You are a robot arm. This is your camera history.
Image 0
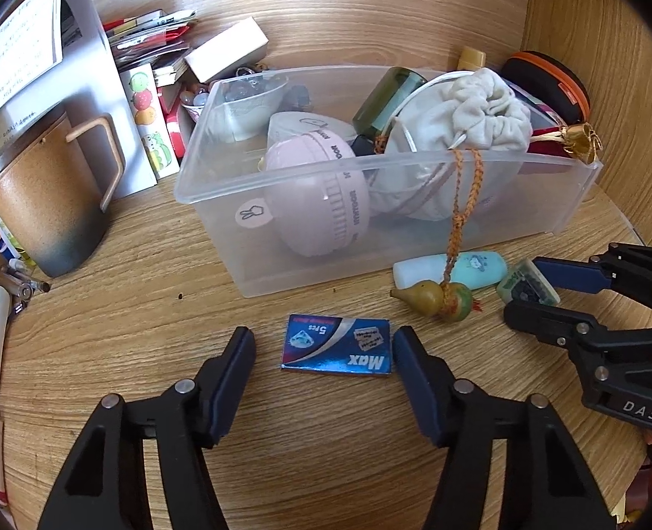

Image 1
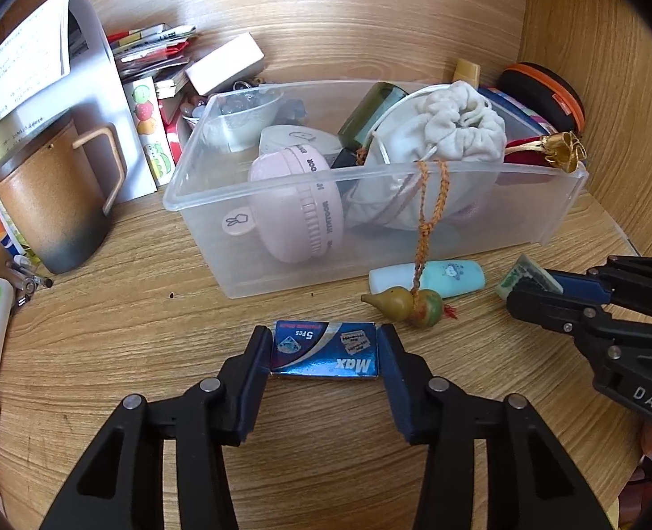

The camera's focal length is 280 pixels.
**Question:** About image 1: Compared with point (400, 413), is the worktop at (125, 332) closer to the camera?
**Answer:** no

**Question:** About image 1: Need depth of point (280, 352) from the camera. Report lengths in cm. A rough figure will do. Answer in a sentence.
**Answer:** It's about 12 cm away.

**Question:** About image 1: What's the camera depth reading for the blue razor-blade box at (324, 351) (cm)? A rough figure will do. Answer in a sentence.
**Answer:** The blue razor-blade box at (324, 351) sits about 12 cm away.

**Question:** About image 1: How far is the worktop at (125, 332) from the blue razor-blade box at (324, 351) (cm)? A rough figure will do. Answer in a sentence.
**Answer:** I'd say 12 cm.

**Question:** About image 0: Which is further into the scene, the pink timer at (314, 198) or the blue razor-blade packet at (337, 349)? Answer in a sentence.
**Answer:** The more distant is the blue razor-blade packet.

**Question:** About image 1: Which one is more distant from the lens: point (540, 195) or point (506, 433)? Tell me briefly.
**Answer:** Point (540, 195), I'd say.

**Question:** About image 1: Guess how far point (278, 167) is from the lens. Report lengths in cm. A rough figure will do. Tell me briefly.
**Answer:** 12 cm or so.

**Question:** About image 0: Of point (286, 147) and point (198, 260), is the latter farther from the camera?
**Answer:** yes

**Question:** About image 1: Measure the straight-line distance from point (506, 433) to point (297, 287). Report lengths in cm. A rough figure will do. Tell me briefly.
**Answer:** roughly 12 cm

